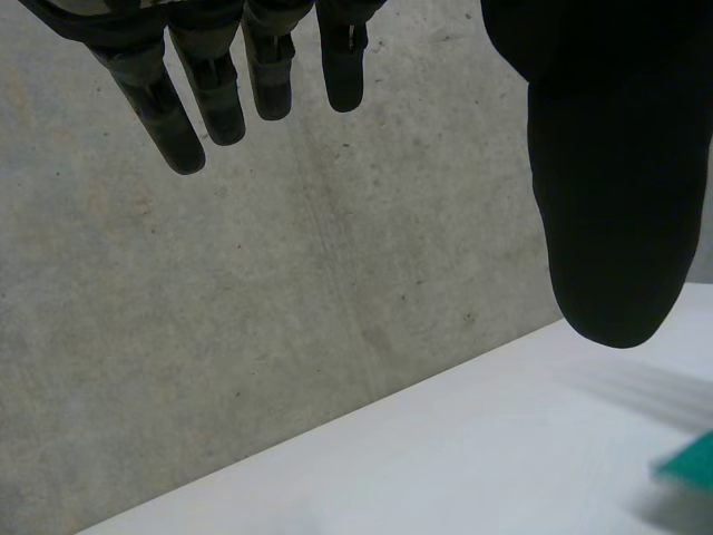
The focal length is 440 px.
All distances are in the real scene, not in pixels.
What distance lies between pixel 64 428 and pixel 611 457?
69.3 cm

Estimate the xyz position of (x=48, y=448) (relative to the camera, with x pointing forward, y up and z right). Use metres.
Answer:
(0.599, -0.246, -0.428)

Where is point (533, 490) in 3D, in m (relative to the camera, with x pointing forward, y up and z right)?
(0.445, -0.226, 0.180)

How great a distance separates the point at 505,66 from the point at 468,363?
55.1 centimetres

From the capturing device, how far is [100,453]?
24.40 inches

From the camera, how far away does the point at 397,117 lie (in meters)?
0.740

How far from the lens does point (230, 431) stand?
67.5 cm

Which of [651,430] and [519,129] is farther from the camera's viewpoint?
[519,129]

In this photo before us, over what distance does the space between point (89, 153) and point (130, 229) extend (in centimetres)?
11.5

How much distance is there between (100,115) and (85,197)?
117mm

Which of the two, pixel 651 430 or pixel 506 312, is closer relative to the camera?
pixel 651 430

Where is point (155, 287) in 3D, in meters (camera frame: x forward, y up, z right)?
(0.634, -0.023, -0.294)

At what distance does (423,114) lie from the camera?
0.755 meters

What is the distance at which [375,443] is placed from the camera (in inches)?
24.55

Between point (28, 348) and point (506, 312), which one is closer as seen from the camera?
point (28, 348)

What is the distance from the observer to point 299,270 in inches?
27.54

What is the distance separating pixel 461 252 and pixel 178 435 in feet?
1.813

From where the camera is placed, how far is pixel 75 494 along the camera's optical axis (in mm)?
611

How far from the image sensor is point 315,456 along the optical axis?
2.078 ft

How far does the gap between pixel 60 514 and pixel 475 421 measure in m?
0.592

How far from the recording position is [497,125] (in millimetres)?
802
